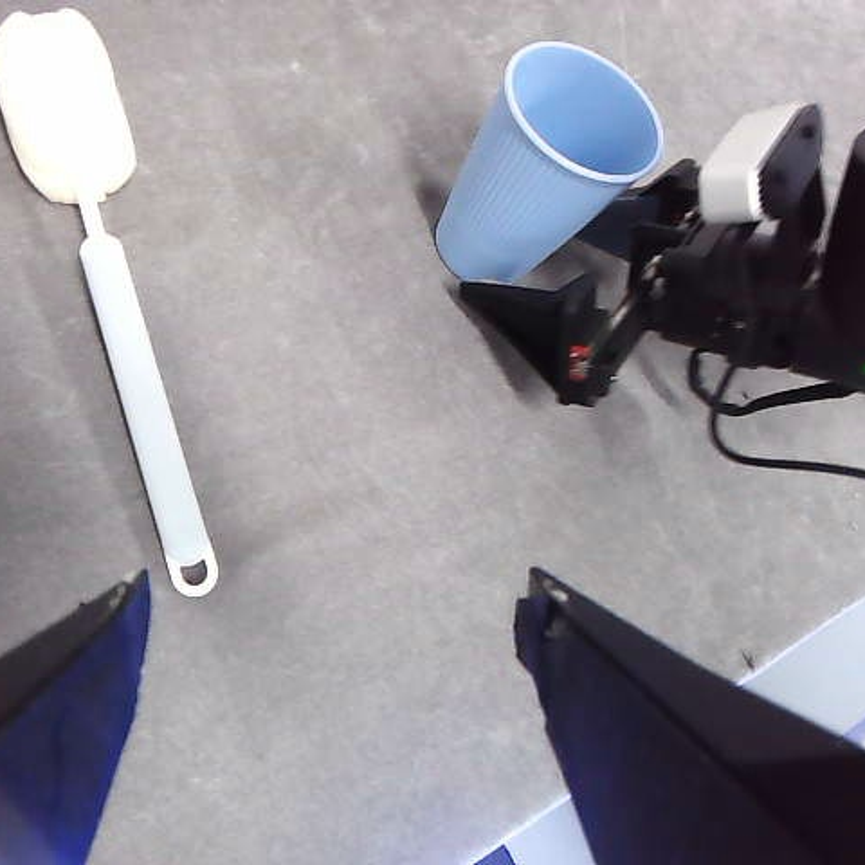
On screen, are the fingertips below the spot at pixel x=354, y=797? No
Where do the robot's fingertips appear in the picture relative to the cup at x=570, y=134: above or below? Below
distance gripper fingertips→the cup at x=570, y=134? Approximately 375 millimetres
